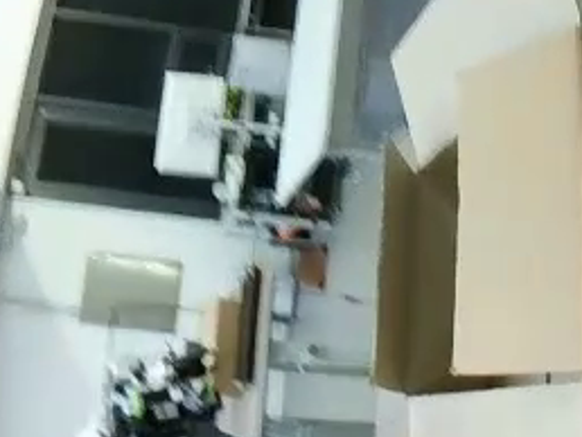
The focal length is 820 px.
**Question:** the spot at pixel [517, 104] or the spot at pixel [188, 221] nearer to camera
**Answer:** spot at pixel [517, 104]

**Question:** From this vantage point, how far off is the spot at pixel [321, 221], in feet? Leave out the unit.
**Answer:** 17.0

**Question:** From this vantage point, how far off is the spot at pixel [256, 116], in feet? Leave out the unit.
**Answer:** 16.6

**Question:** How far from the camera would you say the spot at pixel [233, 7] is, in feet? Leave out the unit.
**Answer:** 19.4

**Question:** how far away is the spot at pixel [470, 411] from the camera in this shot
(in feet) Leave out the unit.
**Answer:** 2.1

**Question:** What's the depth of the spot at pixel [253, 52] in this frame, in feet? Leave out the unit.
**Answer:** 17.6

